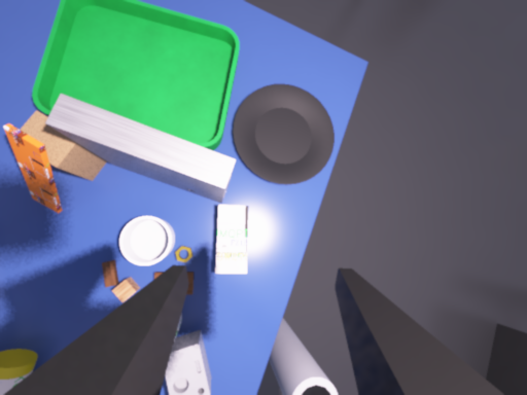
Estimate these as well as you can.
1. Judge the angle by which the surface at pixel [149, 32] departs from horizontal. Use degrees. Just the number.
0
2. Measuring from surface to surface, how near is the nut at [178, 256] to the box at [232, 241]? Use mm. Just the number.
41
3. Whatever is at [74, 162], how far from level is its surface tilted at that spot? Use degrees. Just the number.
90
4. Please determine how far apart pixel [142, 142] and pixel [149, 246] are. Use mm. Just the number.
228
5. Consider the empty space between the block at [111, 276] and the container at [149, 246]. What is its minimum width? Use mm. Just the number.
28
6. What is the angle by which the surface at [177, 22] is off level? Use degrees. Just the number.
89
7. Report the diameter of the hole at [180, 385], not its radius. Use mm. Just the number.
23
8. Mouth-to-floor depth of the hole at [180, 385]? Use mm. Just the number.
13
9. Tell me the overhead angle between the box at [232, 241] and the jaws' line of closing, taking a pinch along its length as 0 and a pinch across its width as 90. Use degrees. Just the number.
90
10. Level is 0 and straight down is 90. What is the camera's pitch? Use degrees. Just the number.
78
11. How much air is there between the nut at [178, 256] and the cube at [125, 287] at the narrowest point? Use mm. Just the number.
76
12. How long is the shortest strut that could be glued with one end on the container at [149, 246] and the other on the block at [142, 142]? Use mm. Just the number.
61
